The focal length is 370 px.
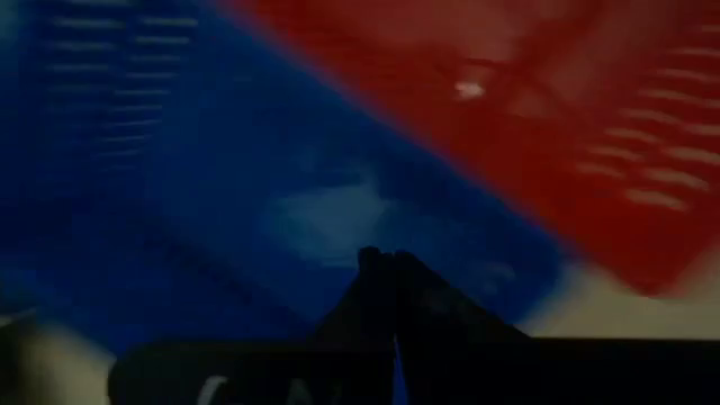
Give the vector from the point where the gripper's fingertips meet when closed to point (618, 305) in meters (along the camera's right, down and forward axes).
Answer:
(0.108, 0.027, 0.057)

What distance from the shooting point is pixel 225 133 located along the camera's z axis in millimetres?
161

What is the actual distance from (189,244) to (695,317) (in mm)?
240

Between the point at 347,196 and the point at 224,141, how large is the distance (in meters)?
0.061

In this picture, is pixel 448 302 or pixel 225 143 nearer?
pixel 448 302

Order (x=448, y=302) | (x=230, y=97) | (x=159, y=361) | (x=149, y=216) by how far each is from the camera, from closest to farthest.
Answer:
(x=159, y=361) → (x=448, y=302) → (x=230, y=97) → (x=149, y=216)

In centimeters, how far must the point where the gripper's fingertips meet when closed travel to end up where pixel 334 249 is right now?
7.9

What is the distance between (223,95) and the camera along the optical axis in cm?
15.5

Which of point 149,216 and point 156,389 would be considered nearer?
point 156,389

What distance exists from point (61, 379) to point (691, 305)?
14.24 inches

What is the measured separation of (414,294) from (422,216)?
0.322 feet

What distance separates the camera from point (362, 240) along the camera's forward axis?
7.18 inches

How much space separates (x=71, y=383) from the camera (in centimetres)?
23.9

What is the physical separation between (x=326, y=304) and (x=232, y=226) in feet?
0.216

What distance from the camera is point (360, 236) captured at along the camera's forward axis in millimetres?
181

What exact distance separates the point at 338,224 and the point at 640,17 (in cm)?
14.1

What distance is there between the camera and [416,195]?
6.65 inches

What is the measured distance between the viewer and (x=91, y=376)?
23.3 cm

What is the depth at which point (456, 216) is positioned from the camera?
169 mm

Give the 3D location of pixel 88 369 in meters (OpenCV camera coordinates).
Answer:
(-0.177, 0.105, 0.232)

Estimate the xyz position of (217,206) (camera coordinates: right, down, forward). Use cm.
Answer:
(-7.0, 0.0, 17.5)

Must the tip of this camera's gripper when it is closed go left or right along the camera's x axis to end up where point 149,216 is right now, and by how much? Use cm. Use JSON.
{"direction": "left", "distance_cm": 11.8}

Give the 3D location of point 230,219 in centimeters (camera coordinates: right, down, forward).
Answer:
(-6.4, 0.7, 17.6)

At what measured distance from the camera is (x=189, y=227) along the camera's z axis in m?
0.181

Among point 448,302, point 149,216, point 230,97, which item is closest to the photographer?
point 448,302

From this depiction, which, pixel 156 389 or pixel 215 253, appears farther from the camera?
pixel 215 253

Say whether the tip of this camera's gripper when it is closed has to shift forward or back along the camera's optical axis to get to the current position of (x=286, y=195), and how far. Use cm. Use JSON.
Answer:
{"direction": "forward", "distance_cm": 6.5}
